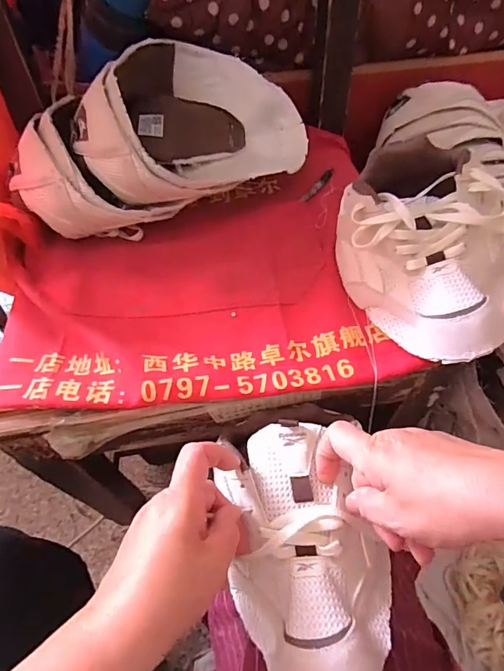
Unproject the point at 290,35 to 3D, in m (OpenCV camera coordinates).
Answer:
(0.045, -0.350, 0.495)

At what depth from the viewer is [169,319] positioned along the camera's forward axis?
415 mm

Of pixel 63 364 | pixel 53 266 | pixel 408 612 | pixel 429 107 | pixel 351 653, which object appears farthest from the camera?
pixel 429 107

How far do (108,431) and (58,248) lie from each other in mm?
225

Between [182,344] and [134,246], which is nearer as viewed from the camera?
[182,344]

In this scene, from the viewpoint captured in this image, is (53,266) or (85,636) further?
(53,266)

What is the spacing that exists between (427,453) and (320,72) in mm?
450

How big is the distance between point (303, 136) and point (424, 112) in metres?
0.16

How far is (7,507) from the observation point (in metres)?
0.76

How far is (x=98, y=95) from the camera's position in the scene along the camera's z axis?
0.39 m

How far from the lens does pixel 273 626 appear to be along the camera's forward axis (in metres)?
0.31

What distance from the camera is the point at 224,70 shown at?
451 mm

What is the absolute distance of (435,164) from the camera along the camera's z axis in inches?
16.46

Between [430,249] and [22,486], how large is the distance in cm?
78.7

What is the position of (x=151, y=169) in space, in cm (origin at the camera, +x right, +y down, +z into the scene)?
(-9.2, -15.2, 38.9)

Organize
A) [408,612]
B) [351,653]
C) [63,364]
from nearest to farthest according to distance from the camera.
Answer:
[351,653] → [408,612] → [63,364]

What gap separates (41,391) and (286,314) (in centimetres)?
23.0

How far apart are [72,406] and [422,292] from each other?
0.32 m

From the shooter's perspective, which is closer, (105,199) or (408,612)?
(408,612)

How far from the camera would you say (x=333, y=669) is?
0.27 meters

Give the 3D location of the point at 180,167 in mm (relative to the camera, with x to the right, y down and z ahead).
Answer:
(-77, -182, 459)

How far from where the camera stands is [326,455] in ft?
1.07

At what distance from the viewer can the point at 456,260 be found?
36.3 centimetres
